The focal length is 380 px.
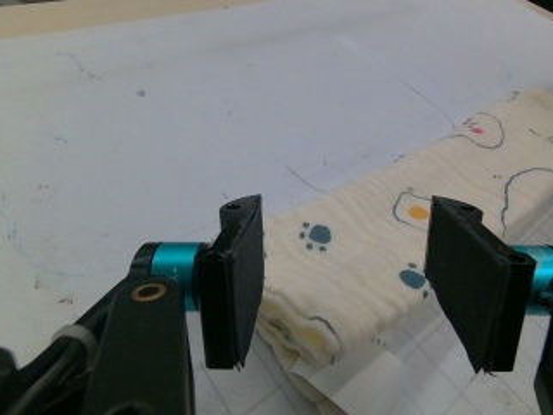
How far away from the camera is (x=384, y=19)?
379mm

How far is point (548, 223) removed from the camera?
0.712 feet

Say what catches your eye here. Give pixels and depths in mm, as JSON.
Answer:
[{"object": "white label", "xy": [349, 384], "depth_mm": 135}]

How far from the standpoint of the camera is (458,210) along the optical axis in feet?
0.291

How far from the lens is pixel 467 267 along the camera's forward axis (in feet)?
0.259

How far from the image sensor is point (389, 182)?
194 mm

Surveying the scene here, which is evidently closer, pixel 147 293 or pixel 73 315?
pixel 147 293

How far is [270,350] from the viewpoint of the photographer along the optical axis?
15.3 cm

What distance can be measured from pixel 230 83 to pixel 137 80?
6.1 cm

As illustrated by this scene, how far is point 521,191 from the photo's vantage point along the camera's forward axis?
7.72 inches

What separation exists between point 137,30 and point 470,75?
287 millimetres

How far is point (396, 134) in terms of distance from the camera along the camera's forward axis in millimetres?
256

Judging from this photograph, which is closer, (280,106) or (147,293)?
(147,293)

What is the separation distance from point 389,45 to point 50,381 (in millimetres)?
362

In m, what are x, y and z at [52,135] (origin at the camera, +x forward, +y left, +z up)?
(0.217, 0.122, 0.039)

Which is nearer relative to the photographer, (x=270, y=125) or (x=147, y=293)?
(x=147, y=293)

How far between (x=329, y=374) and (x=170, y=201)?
0.114 meters

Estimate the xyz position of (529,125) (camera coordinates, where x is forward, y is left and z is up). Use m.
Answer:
(0.251, -0.180, 0.059)
